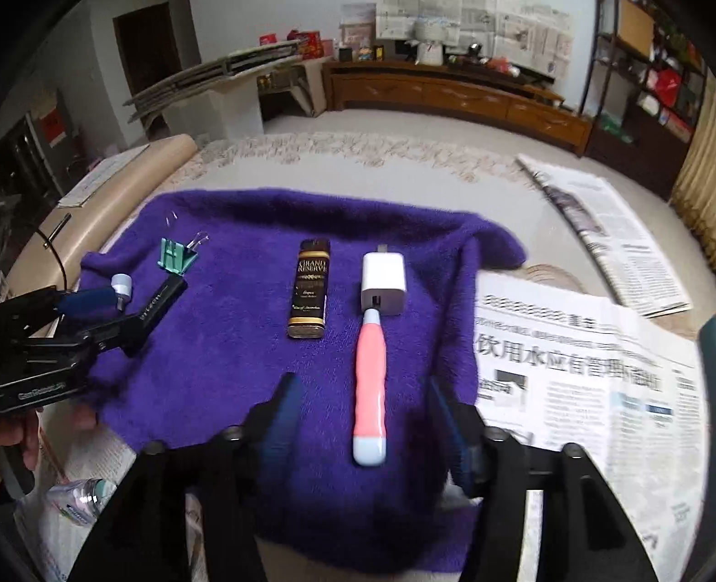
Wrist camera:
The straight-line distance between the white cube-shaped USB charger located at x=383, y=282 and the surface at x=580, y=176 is 16 in.
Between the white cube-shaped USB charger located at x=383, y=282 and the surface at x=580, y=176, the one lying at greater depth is the surface at x=580, y=176.
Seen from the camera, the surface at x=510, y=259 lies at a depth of 8 in.
